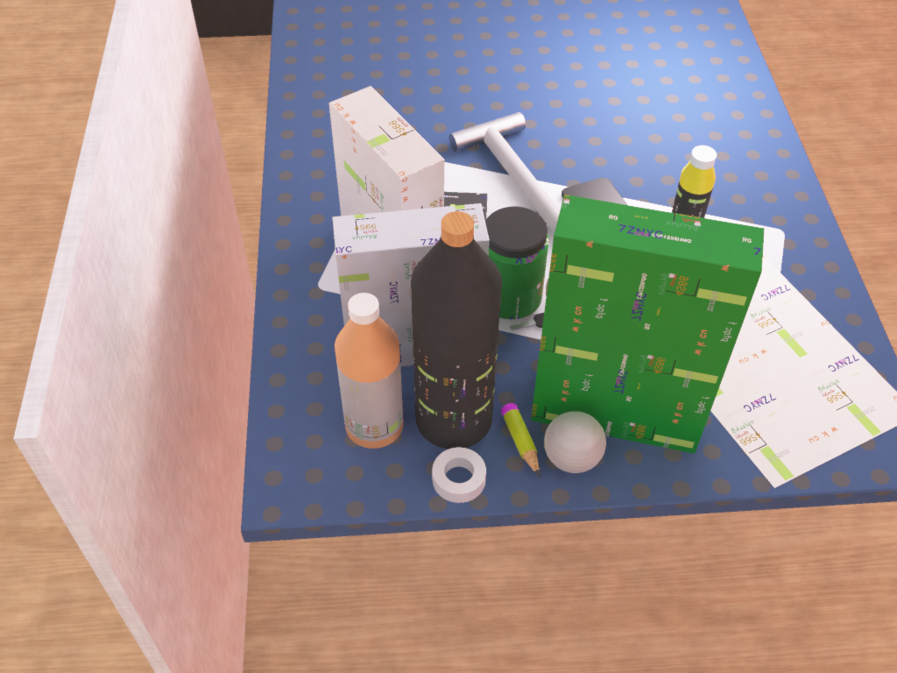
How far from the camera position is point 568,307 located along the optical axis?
0.983m

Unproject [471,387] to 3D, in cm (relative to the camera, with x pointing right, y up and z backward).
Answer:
(2.4, -5.3, -103.7)

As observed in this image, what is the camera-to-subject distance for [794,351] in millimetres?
1212

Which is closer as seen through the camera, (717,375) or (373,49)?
(717,375)

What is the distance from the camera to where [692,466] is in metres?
1.111

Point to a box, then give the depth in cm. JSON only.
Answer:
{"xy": [642, 318], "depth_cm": 97.0}

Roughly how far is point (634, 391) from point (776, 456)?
0.195 meters

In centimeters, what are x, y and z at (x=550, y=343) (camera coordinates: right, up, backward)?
(10.5, -0.7, -103.2)

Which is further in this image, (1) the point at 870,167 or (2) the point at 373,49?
(1) the point at 870,167

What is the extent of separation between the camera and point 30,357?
7.637ft

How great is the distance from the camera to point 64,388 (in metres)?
0.961

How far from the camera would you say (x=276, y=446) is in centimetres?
112.4

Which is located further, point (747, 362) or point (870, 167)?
point (870, 167)

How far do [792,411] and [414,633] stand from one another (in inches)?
39.80

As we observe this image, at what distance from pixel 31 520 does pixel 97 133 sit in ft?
3.936

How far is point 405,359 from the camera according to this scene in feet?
3.886

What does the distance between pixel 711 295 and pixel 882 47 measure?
2.580 metres

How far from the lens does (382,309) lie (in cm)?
110.9
